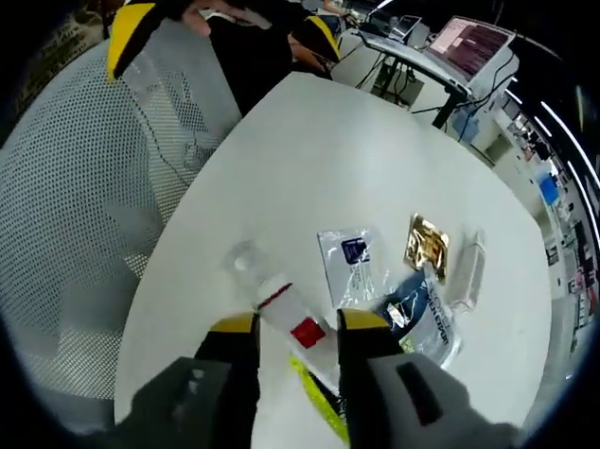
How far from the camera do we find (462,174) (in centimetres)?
27.9

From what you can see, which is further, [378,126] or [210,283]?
[378,126]

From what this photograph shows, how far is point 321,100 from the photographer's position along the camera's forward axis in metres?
0.282

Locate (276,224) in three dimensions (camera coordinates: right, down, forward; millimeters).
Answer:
(-19, 0, 166)

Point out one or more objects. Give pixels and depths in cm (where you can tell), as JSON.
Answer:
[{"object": "sachets", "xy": [427, 246], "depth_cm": 18.2}, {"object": "worktop", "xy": [310, 158], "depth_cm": 20.9}, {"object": "clear white-capped bottle", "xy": [281, 305]}]

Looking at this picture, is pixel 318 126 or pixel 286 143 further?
pixel 318 126

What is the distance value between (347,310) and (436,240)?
0.161 m

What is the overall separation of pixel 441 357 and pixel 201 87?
0.390 meters

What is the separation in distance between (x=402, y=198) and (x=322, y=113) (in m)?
0.166

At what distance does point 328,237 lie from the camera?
0.550 feet

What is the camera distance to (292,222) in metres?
0.169

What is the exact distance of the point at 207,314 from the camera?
122 mm

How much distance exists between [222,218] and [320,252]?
86 mm

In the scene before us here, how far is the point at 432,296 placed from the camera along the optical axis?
153mm

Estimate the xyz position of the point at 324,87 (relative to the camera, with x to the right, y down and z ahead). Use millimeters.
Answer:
(47, -264, 315)

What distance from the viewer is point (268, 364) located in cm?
11.4

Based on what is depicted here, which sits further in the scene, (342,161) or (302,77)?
(302,77)

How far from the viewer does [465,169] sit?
0.962 feet
